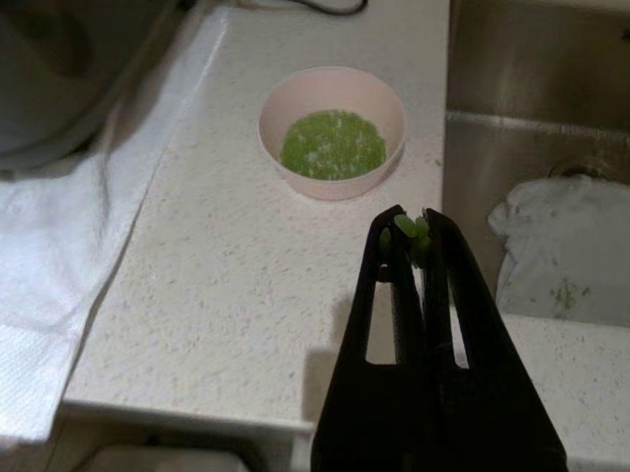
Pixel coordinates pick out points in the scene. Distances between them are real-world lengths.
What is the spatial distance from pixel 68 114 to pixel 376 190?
239mm

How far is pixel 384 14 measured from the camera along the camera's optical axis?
0.500 metres

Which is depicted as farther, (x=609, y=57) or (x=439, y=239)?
(x=609, y=57)

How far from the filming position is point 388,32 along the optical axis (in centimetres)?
48.8

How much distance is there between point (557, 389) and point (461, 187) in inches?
15.25

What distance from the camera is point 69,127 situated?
0.363 m

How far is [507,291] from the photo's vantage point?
581 mm

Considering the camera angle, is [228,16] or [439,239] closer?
[439,239]

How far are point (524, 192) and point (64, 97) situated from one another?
0.555m

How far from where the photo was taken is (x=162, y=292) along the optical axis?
379 mm

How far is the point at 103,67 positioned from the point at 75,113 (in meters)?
0.039

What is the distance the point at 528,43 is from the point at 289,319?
0.478 m

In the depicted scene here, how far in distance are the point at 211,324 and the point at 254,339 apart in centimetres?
3.6

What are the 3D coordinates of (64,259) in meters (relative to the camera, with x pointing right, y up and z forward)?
(-0.193, -0.018, 0.385)

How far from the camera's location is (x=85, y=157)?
414 millimetres

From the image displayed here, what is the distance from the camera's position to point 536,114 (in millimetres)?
665

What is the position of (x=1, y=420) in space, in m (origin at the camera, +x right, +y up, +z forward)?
(-0.215, -0.129, 0.345)

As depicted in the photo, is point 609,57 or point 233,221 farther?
point 609,57

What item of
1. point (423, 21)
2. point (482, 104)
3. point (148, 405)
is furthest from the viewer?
point (482, 104)

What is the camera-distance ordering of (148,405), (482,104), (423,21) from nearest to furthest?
(148,405), (423,21), (482,104)

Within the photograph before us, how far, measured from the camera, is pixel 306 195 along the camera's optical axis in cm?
40.2

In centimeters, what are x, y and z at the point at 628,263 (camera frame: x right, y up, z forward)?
(42.3, -3.7, 58.1)

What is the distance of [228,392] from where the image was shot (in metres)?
0.343
